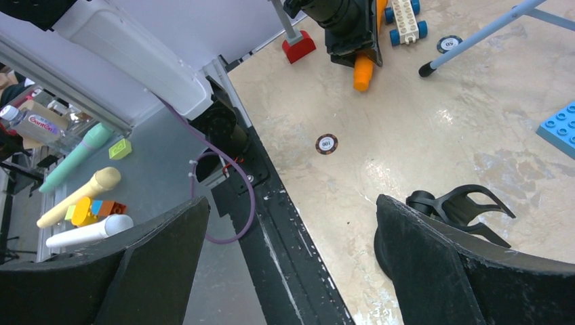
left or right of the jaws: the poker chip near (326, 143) right
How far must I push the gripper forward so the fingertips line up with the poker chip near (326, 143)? approximately 298 millimetres
